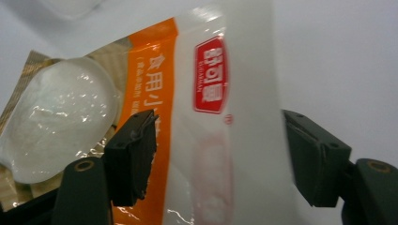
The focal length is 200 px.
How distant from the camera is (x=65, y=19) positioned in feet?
0.706

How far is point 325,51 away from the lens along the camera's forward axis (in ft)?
0.501

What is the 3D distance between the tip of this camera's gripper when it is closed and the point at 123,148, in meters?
0.057

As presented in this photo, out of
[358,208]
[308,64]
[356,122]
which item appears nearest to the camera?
[358,208]

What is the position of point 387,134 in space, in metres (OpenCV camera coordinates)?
(0.116, 0.014, 0.125)

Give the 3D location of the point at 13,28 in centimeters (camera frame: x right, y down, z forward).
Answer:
(-20.3, -9.2, 22.2)

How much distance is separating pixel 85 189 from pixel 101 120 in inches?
4.12

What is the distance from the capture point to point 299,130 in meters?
0.082

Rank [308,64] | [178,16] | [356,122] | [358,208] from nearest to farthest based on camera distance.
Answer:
[358,208]
[356,122]
[308,64]
[178,16]

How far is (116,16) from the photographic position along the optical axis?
20.5 centimetres

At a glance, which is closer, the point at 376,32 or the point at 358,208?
the point at 358,208

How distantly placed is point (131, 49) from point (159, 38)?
26 mm

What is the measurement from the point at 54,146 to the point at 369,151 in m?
0.208

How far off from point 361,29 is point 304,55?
0.048 m

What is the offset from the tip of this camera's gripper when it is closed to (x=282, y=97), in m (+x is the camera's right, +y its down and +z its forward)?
(0.051, -0.017, 0.033)

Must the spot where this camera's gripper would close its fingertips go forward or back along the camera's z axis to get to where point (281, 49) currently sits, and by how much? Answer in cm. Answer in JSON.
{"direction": "forward", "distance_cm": 4.7}

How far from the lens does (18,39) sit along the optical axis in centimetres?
21.5

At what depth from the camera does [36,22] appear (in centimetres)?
22.1

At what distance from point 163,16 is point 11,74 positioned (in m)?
0.159

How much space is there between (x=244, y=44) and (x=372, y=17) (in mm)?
99

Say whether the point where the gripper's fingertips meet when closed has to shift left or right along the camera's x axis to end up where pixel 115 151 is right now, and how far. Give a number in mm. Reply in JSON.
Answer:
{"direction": "left", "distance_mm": 36}

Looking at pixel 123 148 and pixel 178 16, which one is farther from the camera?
pixel 178 16

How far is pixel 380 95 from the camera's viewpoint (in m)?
0.134

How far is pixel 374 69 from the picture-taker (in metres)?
0.141

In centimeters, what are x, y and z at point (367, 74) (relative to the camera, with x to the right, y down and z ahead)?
(11.7, -2.6, 14.0)

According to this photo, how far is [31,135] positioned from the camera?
15.3 centimetres

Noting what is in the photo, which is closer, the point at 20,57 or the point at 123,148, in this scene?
the point at 123,148
